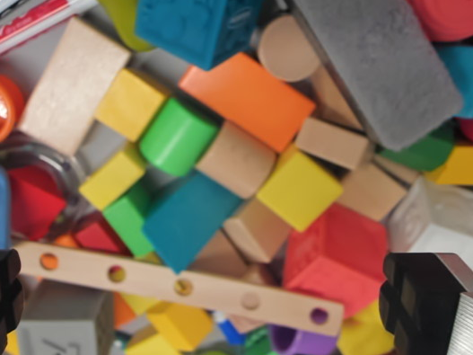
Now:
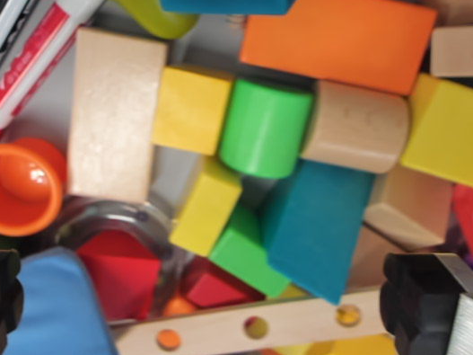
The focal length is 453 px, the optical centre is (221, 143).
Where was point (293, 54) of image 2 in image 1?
[214, 95]
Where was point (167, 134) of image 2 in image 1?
[106, 114]
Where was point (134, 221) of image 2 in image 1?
[58, 168]
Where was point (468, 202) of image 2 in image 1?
[296, 241]
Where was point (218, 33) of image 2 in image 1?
[171, 59]
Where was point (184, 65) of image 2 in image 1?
[139, 71]
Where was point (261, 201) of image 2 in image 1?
[159, 188]
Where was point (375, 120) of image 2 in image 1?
[250, 161]
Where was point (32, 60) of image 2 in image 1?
[30, 24]
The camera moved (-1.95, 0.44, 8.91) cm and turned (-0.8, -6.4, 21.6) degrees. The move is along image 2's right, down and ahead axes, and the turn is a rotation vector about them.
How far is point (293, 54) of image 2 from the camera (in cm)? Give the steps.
Match in image 1: (214, 95)
Lens distortion: small
With the camera's turn undone = (214, 95) rotated by (0.8, 6.4, -21.6) degrees = (245, 85)
Shift in x = 245 - 293 = -48 px
Pixels from centre = 245 - 221 = 24 px
Depth = (focal length * move right - pixels from centre * move ahead) / shift = (453 * (-1.95) - 24 * 8.91) / (-48) = (-883.35 - 213.84) / (-48) = -1097.19 / (-48) = 22.9 cm
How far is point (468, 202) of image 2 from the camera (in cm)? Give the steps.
Match in image 1: (296, 241)
Lens distortion: small
With the camera's turn undone = (296, 241) rotated by (0.8, 6.4, -21.6) degrees = (379, 192)
Shift in x = 379 - 468 = -89 px
Pixels from centre = 379 - 221 = 158 px
Depth = (focal length * move right - pixels from centre * move ahead) / shift = (453 * (-1.95) - 158 * 8.91) / (-89) = (-883.35 - 1407.78) / (-89) = -2291.13 / (-89) = 25.7 cm
